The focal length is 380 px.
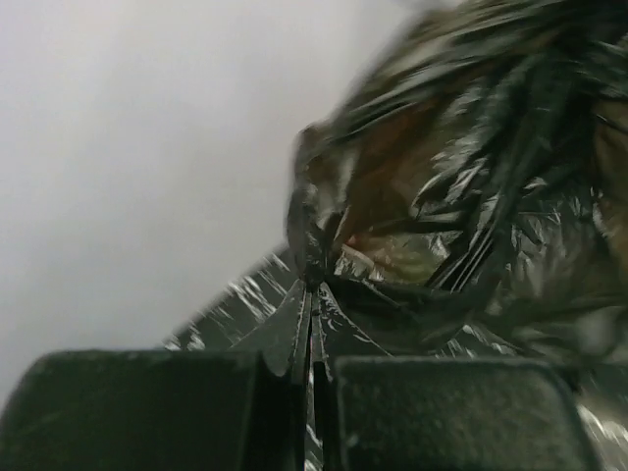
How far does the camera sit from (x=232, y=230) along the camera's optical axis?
0.643m

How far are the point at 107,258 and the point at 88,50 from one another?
257mm

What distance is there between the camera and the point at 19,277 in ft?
1.453

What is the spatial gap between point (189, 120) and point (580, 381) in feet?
2.083

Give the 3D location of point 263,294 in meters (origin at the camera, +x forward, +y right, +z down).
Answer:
(0.708, -0.096, 0.103)

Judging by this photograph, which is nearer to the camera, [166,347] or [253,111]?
[253,111]

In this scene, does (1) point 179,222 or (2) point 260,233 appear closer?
(1) point 179,222

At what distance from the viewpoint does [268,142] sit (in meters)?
0.596

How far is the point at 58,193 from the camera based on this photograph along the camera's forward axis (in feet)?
1.396

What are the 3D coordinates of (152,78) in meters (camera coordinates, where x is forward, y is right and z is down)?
(0.432, -0.185, -0.183)

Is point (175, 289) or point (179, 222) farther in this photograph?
point (175, 289)

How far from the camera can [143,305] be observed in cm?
59.6

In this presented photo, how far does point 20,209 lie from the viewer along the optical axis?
0.408 m

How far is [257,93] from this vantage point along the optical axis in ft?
1.759

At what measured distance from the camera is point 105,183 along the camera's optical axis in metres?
0.457

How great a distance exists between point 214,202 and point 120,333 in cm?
25.3

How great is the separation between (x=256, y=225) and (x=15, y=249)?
1.135 feet
